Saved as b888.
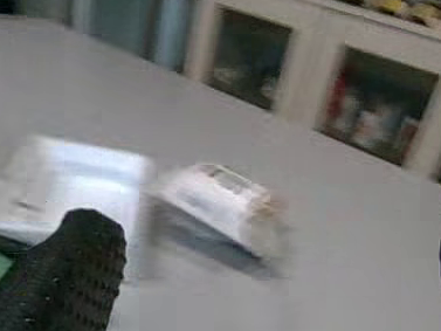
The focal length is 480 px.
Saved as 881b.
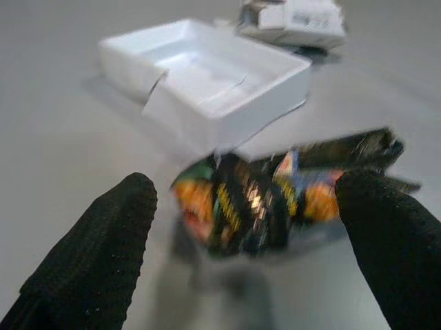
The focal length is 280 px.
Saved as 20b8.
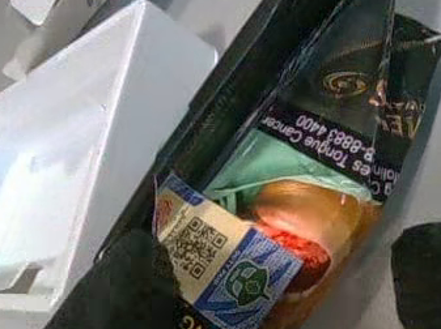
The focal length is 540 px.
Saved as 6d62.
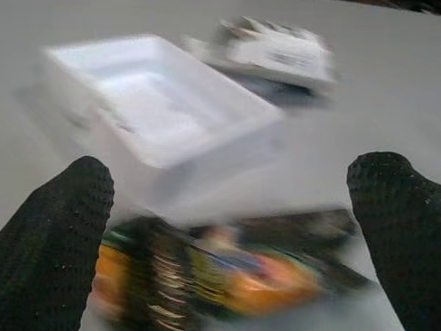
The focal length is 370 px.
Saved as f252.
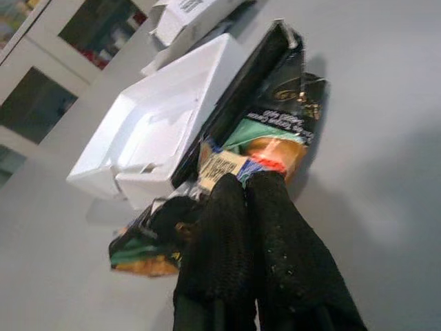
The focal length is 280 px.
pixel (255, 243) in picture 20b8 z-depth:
0.102 m
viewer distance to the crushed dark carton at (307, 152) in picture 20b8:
0.107 m
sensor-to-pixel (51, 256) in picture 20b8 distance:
0.201 m
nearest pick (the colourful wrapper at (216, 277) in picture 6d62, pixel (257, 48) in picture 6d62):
The colourful wrapper at (216, 277) in picture 6d62
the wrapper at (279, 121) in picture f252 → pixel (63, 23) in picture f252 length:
0.951 m
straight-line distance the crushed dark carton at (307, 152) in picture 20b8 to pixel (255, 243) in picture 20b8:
0.021 m
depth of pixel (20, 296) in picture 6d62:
0.057 m
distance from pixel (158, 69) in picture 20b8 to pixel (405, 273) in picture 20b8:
0.101 m
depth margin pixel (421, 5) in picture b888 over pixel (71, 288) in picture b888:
1.104 m
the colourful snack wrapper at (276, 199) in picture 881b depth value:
0.116 m
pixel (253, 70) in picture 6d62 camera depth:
0.273 m
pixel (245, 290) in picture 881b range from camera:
0.121 m
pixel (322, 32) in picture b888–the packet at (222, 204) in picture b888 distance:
0.826 m
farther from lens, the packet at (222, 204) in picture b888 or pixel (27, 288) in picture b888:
The packet at (222, 204) in picture b888
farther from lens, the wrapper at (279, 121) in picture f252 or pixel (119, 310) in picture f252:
Pixel (119, 310) in picture f252
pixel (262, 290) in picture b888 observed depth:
0.341 m
